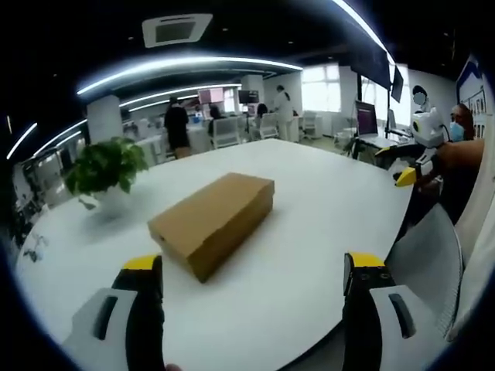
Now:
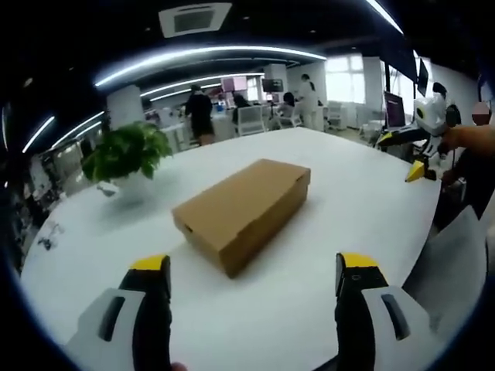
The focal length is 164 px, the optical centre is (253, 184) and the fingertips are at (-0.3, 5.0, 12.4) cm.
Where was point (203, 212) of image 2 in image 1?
[175, 223]
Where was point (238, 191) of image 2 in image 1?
[205, 203]
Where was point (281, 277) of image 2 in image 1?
[248, 281]
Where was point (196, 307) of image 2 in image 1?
[172, 310]
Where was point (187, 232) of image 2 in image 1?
[160, 241]
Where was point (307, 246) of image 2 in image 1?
[273, 251]
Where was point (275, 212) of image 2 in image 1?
[239, 222]
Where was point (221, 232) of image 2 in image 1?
[189, 241]
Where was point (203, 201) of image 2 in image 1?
[174, 213]
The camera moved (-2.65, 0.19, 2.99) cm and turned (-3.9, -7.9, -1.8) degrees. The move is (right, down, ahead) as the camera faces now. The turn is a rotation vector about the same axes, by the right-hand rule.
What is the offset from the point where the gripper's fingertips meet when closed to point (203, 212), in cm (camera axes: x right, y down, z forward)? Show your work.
Same point in image 1: (175, 223)
Lens distortion: small
Without the rotation = (175, 223) rotated by (3.9, 7.9, 1.8) degrees = (201, 208)
Disparity in y = 208 − 212 = -4 px, too small to triangulate
Depth by eye ≈ 28.1 cm
Right of the camera ≈ -8.9 cm
Down from the camera ≈ 5.1 cm
Offset = (right, down, depth) − fingertips = (-8.9, 5.1, 28.1) − (-0.3, 5.0, 12.4) = (-8.6, 0.1, 15.7) cm
Is that point where the fingertips would close? no
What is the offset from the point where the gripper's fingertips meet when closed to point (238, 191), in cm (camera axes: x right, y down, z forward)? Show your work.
Same point in image 1: (205, 203)
Lens distortion: small
Without the rotation = (205, 203) rotated by (3.9, 7.9, 1.8) degrees = (229, 190)
Disparity in x = 229 − 238 = -9 px, too small to triangulate
Depth by eye ≈ 33.2 cm
Right of the camera = (x − centre x) × depth / focal length = (238 − 253) × 33.2 / 164 = -3.0 cm
Down from the camera = (y − centre y) × depth / focal length = (191 − 184) × 33.2 / 164 = 1.4 cm
Offset = (right, down, depth) − fingertips = (-3.0, 1.4, 33.2) − (-0.3, 5.0, 12.4) = (-2.7, -3.6, 20.8) cm
Is that point where the fingertips would close? no
